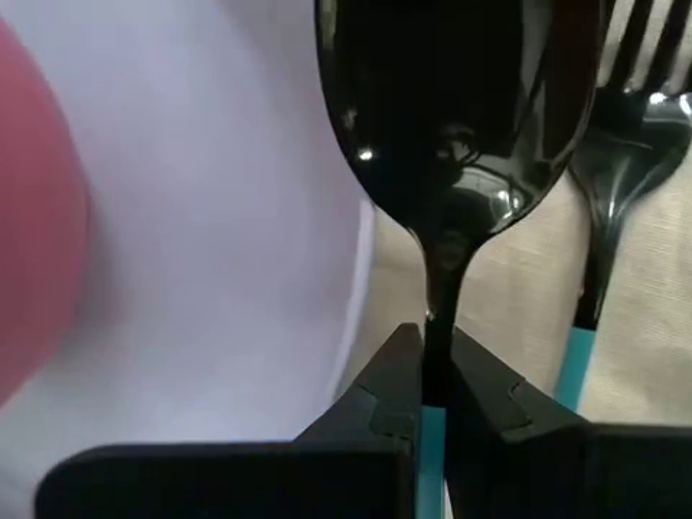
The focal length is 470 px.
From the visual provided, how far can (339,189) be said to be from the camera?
0.12 metres

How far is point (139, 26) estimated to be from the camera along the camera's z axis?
0.15 m

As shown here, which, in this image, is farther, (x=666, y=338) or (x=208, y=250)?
(x=208, y=250)

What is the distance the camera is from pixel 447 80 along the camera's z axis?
84 mm

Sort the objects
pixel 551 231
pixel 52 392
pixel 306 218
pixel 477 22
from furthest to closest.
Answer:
1. pixel 52 392
2. pixel 306 218
3. pixel 551 231
4. pixel 477 22

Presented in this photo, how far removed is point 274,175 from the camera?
5.28 inches

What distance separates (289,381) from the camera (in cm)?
13.6

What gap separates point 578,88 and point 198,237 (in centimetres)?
11.2

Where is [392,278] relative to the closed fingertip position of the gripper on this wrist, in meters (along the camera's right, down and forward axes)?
(-0.006, -0.014, 0.016)

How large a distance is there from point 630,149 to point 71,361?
18.3 centimetres

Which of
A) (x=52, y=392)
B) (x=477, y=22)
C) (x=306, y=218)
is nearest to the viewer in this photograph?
(x=477, y=22)

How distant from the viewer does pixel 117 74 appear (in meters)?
0.16

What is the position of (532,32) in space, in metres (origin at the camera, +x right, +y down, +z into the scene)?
(0.033, -0.040, 0.081)

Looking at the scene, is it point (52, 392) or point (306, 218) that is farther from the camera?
point (52, 392)

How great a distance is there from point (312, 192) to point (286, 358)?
1.89 inches

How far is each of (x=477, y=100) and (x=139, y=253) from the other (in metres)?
0.12

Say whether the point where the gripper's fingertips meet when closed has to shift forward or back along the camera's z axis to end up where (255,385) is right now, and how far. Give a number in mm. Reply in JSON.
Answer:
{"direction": "forward", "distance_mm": 33}

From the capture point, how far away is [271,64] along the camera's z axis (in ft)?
0.42

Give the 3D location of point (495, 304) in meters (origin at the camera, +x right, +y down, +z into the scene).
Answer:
(0.037, 0.011, 0.113)

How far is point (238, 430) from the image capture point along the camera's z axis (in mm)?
145

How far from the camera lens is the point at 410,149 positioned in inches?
3.45

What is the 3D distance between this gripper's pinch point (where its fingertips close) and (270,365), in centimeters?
5.2

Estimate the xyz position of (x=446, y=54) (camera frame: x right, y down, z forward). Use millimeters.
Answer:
(18, -37, 83)

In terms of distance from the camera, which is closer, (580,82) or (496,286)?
(580,82)

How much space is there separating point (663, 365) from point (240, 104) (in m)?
0.13

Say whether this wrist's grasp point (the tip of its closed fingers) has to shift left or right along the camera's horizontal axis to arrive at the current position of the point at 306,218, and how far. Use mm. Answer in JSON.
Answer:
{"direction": "left", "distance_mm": 29}
